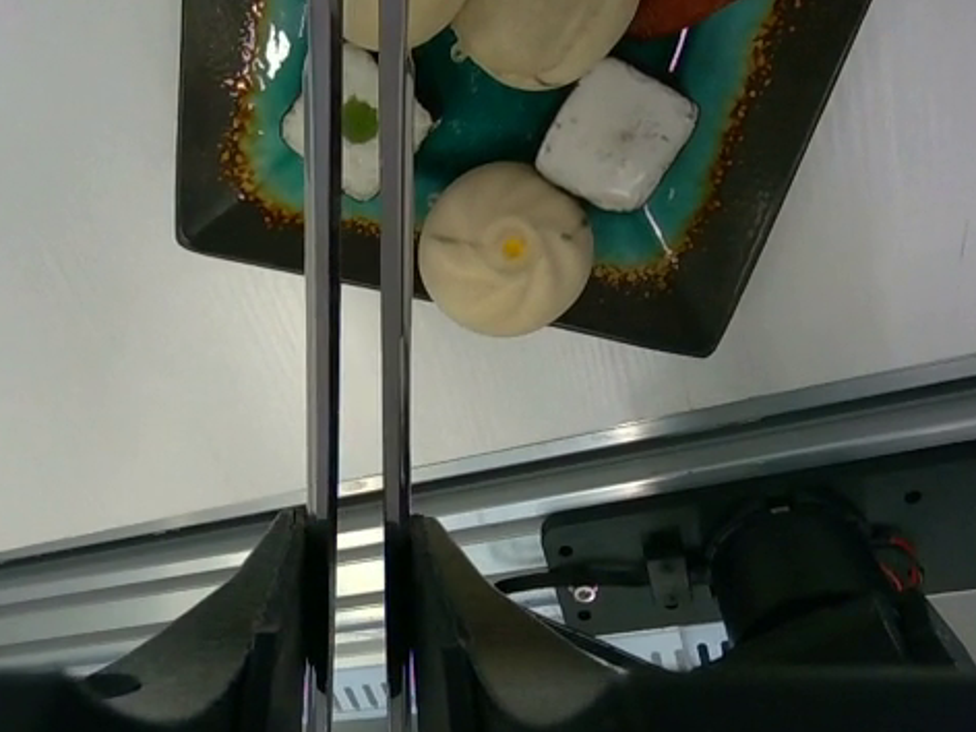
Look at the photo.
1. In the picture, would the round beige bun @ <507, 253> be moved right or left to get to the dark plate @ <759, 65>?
Right.
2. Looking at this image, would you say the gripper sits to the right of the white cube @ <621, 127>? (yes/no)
No.
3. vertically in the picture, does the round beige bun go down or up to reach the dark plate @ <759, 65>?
Up.
